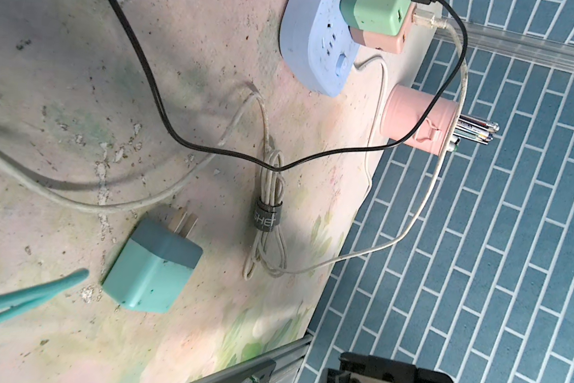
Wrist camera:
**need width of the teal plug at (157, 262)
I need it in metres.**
0.043 metres.

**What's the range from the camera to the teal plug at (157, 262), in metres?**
0.197 metres.

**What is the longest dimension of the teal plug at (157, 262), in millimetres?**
67 millimetres.

